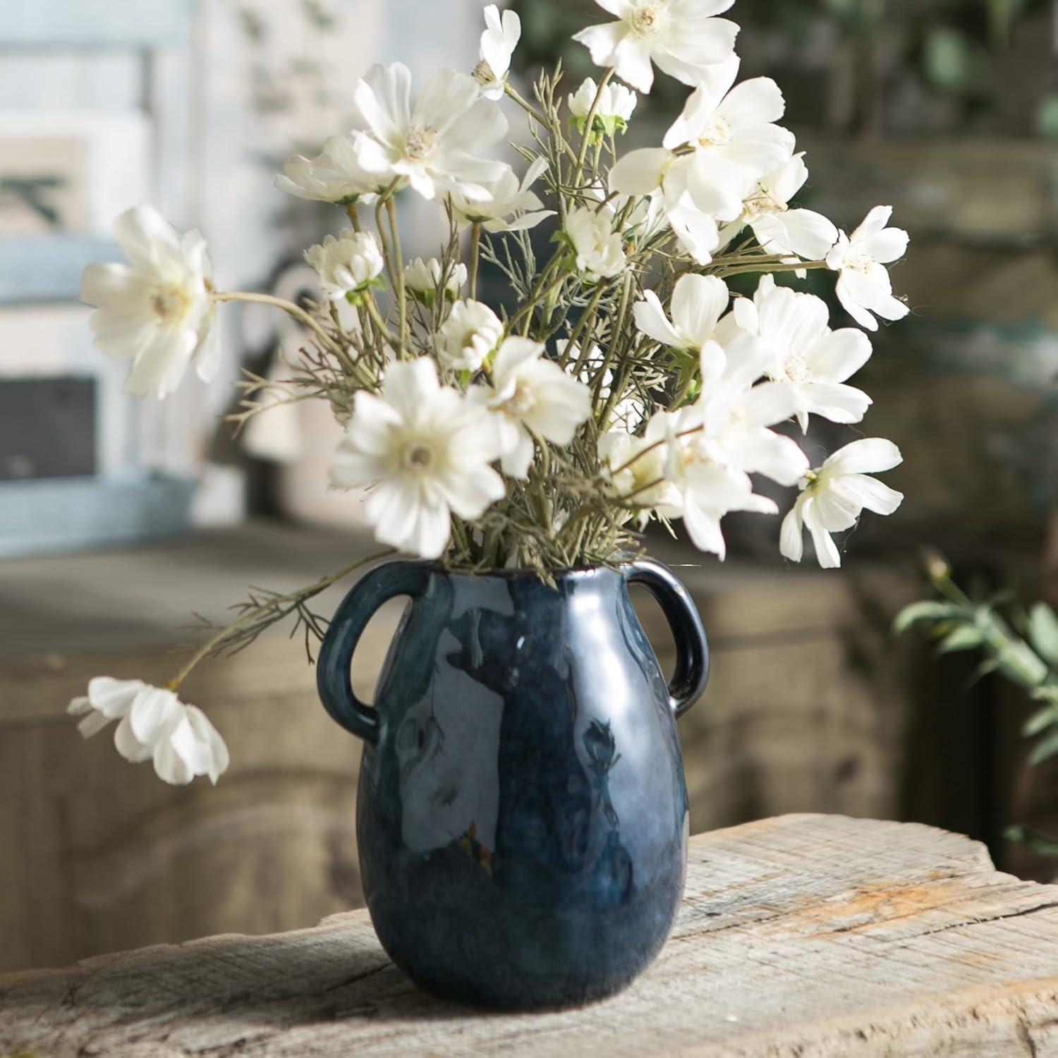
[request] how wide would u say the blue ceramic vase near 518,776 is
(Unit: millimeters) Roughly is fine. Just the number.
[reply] 192
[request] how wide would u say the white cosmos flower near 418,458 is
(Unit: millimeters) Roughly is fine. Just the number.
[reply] 80
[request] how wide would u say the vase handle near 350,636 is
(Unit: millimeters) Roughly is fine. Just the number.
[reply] 15
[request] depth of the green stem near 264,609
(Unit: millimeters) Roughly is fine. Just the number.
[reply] 1077
